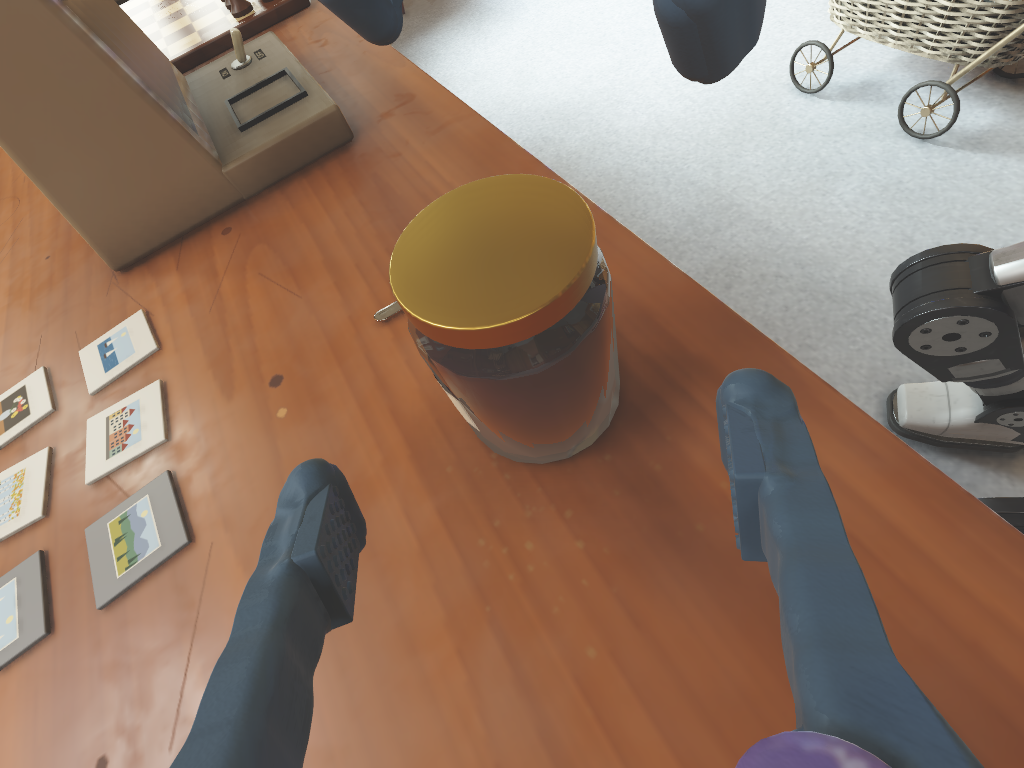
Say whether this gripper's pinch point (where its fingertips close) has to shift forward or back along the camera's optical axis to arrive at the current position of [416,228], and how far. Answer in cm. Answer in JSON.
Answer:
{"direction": "forward", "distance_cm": 2.8}

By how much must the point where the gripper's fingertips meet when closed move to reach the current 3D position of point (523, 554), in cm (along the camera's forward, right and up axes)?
(6.4, 0.0, -4.9)

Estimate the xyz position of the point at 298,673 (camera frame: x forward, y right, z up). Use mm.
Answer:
(86, -38, -52)

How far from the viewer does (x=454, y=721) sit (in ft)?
0.57

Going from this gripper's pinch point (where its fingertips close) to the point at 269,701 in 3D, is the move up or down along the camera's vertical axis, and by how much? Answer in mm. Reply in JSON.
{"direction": "down", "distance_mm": 29}

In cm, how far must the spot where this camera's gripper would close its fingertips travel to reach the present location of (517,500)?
8.2

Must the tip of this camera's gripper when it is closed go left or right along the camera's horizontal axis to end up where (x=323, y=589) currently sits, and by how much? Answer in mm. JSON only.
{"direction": "left", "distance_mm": 45}

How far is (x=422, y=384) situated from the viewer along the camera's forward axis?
0.26 m

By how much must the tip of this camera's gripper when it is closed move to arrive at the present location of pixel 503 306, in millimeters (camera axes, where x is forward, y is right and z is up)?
(1, -7, 43)

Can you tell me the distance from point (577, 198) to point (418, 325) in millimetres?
64

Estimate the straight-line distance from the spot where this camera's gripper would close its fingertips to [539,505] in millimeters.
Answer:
80

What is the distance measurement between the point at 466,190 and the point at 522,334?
0.06 metres

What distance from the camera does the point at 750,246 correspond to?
3.889ft

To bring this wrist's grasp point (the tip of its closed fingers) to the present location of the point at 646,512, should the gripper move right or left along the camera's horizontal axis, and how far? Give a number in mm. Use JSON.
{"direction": "right", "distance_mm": 50}

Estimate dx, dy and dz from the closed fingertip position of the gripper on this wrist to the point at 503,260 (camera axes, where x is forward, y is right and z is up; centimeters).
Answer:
(1.1, -0.7, 5.8)

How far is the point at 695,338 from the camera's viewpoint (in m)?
0.23

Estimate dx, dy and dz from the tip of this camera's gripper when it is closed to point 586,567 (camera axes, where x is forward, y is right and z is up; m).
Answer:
(0.056, 0.025, -0.052)

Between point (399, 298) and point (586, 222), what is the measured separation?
61 mm

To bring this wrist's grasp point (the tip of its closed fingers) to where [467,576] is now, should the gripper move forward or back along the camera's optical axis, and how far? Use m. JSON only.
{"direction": "forward", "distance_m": 0.065}

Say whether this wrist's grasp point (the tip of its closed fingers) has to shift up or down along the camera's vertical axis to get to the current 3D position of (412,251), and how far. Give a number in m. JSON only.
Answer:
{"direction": "up", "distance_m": 0.064}
